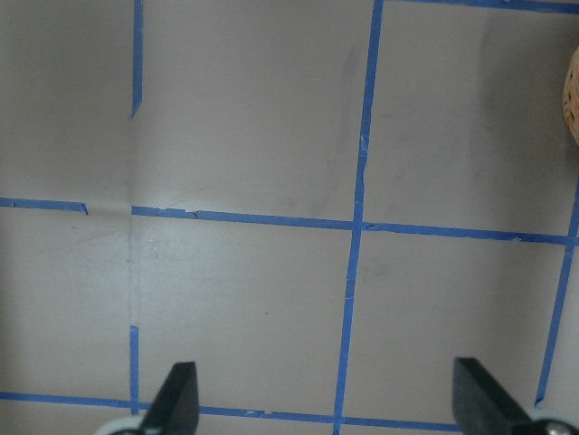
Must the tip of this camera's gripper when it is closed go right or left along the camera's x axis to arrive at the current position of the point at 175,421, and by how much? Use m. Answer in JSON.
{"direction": "left", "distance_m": 0.045}

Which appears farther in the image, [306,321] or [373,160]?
[306,321]

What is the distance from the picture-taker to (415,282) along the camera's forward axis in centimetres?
47.4

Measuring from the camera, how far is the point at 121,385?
504 millimetres

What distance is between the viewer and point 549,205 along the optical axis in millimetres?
456

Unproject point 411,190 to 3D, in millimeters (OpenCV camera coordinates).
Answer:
(130, -29, 456)

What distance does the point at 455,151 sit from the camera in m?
0.447

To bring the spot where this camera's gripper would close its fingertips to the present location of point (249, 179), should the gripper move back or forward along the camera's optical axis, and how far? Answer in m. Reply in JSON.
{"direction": "forward", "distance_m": 0.296}

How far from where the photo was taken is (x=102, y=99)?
1.456 ft

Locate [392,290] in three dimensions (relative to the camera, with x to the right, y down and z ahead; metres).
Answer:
(0.114, 0.082, 0.476)

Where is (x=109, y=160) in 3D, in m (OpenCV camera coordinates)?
(-0.197, -0.061, 0.455)

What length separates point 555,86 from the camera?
0.434 metres

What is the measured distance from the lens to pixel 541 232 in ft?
1.515

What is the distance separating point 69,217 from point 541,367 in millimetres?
568

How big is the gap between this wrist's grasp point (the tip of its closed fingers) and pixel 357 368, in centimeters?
36.1

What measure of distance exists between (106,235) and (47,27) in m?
0.224

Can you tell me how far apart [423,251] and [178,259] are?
0.274 metres

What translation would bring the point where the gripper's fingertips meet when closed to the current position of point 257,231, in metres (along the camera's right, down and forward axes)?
(-0.049, -0.042, 0.306)

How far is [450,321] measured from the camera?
1.581 feet

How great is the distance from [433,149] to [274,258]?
0.209 meters

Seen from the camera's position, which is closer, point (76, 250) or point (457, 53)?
point (457, 53)

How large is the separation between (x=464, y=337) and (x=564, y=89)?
285 mm

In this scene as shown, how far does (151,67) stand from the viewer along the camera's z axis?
437 mm

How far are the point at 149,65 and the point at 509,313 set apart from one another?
18.86 inches

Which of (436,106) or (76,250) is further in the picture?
(76,250)
